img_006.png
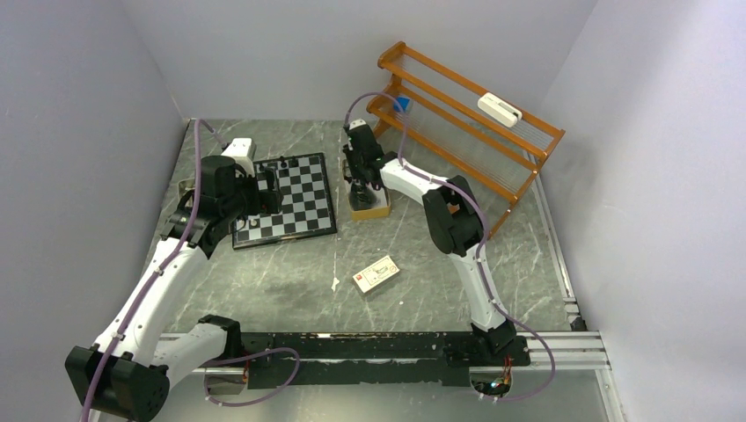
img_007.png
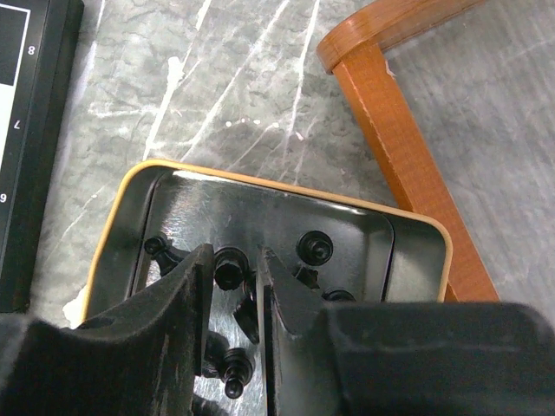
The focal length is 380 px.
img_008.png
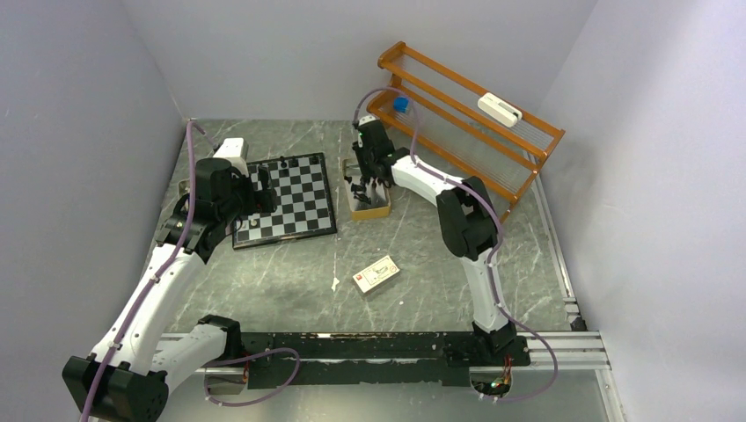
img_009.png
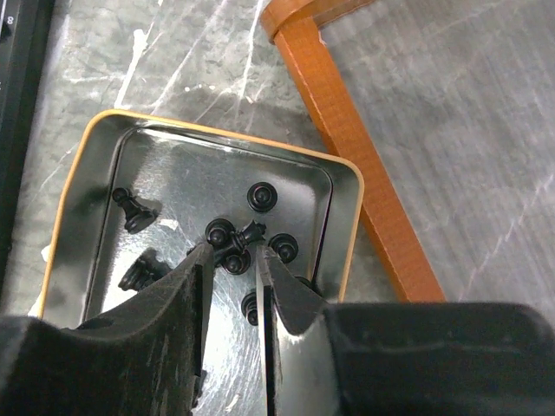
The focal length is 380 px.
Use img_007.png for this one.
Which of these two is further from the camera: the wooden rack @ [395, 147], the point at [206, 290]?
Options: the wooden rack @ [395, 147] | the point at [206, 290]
the wooden rack @ [395, 147]
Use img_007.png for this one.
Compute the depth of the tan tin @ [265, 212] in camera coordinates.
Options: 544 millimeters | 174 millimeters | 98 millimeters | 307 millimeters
174 millimeters
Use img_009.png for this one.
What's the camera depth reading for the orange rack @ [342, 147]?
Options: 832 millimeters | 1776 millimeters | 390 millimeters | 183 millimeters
183 millimeters
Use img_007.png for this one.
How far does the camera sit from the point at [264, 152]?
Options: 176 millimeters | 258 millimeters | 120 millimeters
176 millimeters
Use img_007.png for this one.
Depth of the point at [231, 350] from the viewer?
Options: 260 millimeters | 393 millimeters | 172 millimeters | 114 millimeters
172 millimeters
